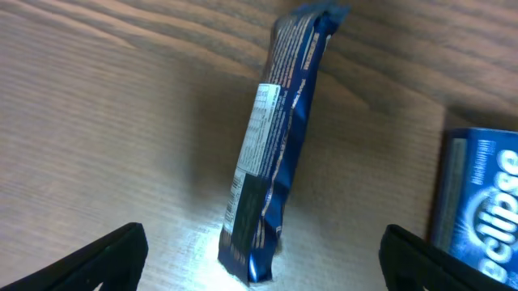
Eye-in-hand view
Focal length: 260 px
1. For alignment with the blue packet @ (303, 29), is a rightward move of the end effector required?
Yes
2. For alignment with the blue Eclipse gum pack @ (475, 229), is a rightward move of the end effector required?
Yes
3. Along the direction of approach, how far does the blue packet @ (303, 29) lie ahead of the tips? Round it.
Still 6 centimeters.
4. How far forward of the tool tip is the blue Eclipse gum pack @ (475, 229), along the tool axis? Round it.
2 centimeters along the approach axis.
